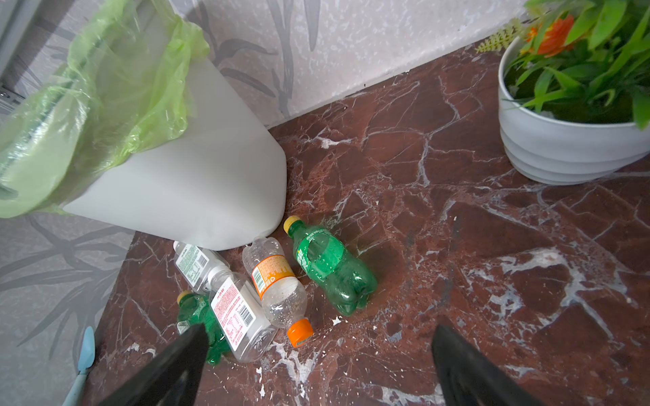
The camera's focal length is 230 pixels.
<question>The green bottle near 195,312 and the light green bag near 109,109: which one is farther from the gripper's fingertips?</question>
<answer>green bottle</answer>
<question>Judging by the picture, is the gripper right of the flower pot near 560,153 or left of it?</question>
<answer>left</answer>
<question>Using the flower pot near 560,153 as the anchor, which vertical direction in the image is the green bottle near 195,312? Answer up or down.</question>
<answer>down</answer>
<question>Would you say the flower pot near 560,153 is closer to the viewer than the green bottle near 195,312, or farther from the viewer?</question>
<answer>closer</answer>
